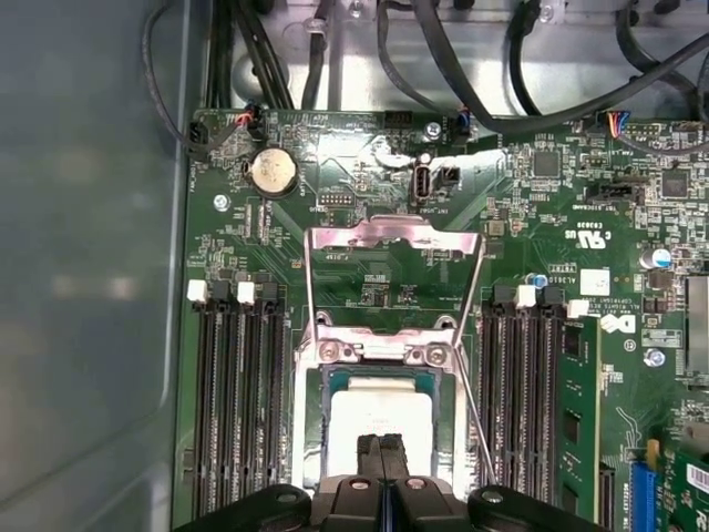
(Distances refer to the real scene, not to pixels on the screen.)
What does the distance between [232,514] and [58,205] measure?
3.58 inches

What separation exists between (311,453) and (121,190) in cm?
13.0

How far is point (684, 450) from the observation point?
168mm

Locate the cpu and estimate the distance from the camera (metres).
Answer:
[372,412], 0.185 metres

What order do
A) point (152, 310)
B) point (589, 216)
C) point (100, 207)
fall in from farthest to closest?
point (589, 216) > point (152, 310) > point (100, 207)

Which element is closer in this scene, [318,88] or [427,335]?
[427,335]

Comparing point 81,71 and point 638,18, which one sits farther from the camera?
point 638,18

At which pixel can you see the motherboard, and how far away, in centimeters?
(531,222), 19.6 centimeters

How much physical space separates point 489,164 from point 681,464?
0.142 m

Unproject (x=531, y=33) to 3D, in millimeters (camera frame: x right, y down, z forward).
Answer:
(87, -117, 214)

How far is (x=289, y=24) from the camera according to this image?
220 mm

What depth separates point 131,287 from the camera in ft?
0.519

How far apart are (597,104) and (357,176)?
0.354 feet

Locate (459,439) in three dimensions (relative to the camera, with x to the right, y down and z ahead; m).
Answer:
(0.046, 0.073, 0.191)

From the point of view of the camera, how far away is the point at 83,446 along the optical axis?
133 mm

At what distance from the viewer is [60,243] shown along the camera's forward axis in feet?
0.387

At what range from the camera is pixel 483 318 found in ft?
0.633

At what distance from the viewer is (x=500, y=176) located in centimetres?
19.7

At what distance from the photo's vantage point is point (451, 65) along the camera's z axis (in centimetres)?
14.9
